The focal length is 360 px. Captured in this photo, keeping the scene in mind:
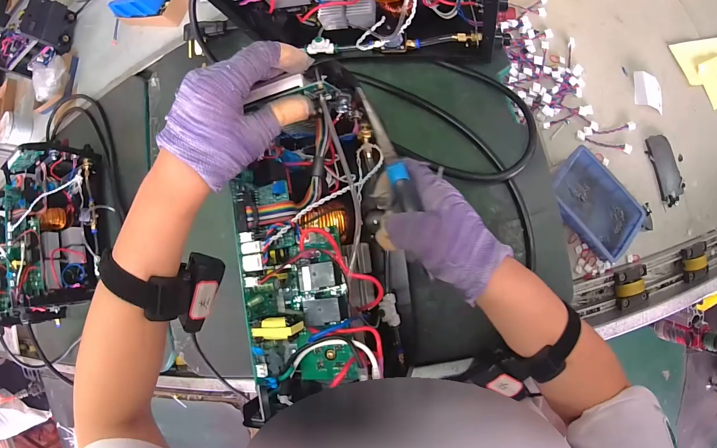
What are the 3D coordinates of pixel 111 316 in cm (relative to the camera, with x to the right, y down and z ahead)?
(-18.0, 6.9, 21.1)

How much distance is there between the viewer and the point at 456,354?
0.414 m

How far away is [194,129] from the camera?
0.703 feet

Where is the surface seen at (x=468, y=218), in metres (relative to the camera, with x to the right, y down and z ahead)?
(0.084, -0.004, 0.265)

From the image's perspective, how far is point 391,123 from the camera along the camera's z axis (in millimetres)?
444

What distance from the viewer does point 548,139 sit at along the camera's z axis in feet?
1.591

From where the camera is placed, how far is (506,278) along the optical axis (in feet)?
0.848

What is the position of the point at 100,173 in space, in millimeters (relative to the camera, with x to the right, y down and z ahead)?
(-514, -105, 579)

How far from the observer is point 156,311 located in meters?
0.230

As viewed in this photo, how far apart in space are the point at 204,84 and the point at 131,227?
12.0 cm

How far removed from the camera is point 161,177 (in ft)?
0.752

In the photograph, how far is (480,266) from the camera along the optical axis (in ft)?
0.807

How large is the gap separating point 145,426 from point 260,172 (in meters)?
0.254

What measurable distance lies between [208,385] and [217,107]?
469 mm

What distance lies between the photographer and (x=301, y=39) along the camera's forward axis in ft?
1.453

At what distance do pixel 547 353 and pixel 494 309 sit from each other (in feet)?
0.218

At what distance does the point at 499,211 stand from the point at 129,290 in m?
0.399

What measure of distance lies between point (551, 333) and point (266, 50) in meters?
0.305
